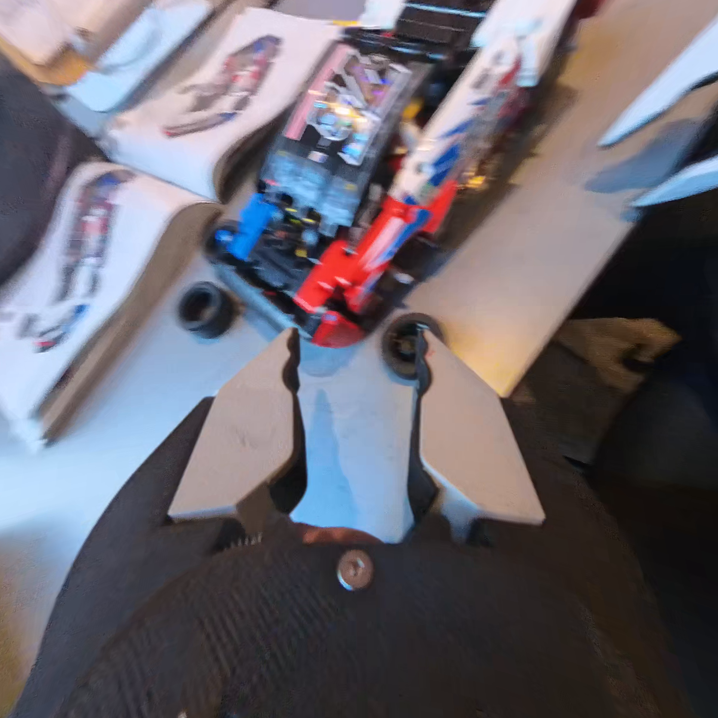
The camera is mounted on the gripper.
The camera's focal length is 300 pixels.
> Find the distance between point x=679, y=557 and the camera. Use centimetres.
24.4 centimetres
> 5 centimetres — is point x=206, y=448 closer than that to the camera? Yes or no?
No
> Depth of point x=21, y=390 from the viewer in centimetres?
27.6 centimetres
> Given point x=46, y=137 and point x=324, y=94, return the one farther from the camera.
Point x=46, y=137
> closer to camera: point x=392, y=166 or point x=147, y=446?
Point x=392, y=166
